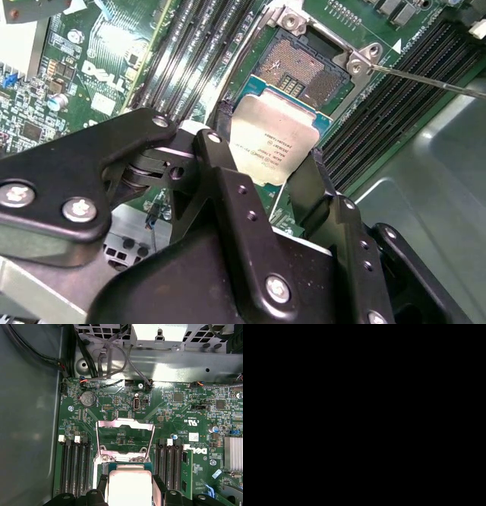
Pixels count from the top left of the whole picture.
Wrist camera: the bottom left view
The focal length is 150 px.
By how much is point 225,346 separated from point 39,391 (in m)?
0.26

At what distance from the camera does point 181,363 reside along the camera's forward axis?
0.735 feet

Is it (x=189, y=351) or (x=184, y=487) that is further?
(x=189, y=351)

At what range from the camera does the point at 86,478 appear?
0.20 metres

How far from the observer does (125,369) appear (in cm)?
22.4

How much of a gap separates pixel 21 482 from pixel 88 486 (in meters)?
0.08

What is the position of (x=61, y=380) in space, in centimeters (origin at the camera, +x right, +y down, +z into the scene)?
(-8.4, -5.1, 20.9)

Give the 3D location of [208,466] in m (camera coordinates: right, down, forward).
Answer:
(0.116, 0.066, 0.198)

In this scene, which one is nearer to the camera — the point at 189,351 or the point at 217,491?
the point at 217,491

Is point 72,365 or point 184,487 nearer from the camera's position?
point 184,487

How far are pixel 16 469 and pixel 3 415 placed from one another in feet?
0.17

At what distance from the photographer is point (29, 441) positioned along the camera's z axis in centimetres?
15.0

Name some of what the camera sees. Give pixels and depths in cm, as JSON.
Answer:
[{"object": "cpu cover", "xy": [125, 423], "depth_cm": 15.5}, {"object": "green motherboard", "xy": [174, 411], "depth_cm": 20.5}]

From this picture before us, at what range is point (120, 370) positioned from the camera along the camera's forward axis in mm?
193

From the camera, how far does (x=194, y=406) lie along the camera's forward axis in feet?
0.65

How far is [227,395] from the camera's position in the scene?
0.20 meters

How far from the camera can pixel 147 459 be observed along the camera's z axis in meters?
0.19
